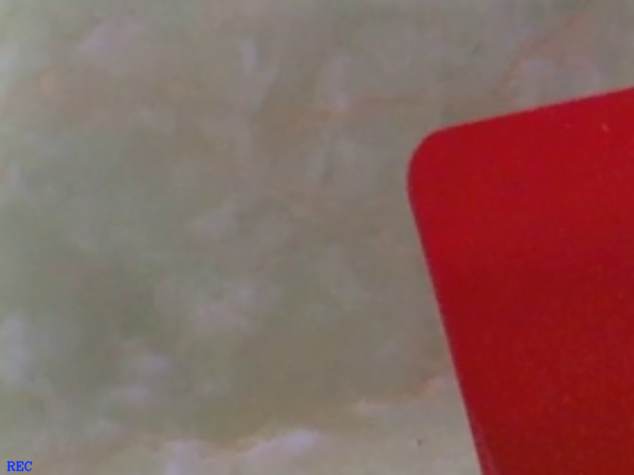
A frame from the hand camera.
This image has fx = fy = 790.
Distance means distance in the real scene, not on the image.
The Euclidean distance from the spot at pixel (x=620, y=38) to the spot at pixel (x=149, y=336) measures 11.6 centimeters.
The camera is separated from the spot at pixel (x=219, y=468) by 17.0 centimeters.
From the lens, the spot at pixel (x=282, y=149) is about 16.7 centimeters away.
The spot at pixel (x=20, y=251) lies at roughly 17.6 centimeters from the camera.
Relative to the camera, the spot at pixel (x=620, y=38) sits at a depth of 15.7 centimeters.
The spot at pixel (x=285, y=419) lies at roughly 16.8 centimeters from the camera.
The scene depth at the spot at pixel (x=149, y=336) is 17.2 centimeters.
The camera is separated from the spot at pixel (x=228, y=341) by 16.9 centimeters.
